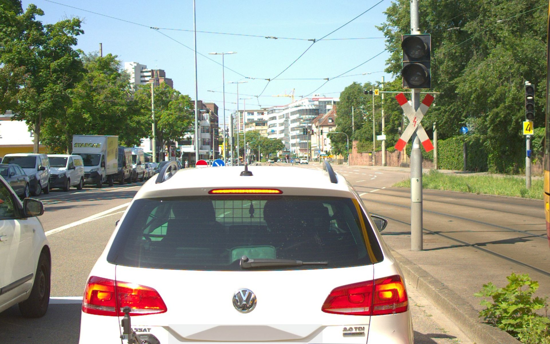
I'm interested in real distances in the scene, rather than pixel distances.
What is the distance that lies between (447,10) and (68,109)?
73.0ft

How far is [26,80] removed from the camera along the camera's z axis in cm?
4718

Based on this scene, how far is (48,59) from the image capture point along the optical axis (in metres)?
54.8

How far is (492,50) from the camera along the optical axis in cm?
5521

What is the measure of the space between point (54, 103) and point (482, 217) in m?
36.4

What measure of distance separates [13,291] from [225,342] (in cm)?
388

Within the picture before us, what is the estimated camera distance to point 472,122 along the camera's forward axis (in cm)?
6070

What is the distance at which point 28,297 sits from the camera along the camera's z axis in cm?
854

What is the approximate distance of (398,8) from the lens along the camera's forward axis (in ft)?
196

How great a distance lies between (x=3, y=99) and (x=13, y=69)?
1643 mm

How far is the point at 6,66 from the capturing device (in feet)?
152

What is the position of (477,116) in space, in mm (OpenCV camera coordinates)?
(13181, -3309, 63225)

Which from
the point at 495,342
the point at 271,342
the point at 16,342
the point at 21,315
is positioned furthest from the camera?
the point at 21,315

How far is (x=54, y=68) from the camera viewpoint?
5460 centimetres

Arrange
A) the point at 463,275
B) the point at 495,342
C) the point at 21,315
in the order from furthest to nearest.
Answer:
the point at 463,275
the point at 21,315
the point at 495,342

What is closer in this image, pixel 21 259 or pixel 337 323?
pixel 337 323

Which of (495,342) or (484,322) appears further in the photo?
(484,322)

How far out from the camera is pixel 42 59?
5453 cm

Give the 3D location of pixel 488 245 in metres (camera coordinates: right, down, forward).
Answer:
(3.25, 1.15, 14.82)

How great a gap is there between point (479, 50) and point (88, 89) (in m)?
24.7

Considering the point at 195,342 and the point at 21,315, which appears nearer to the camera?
the point at 195,342

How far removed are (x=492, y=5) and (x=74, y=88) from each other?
2410 cm

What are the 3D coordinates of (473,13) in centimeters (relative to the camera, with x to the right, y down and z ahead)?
(1242, -957, 6092)
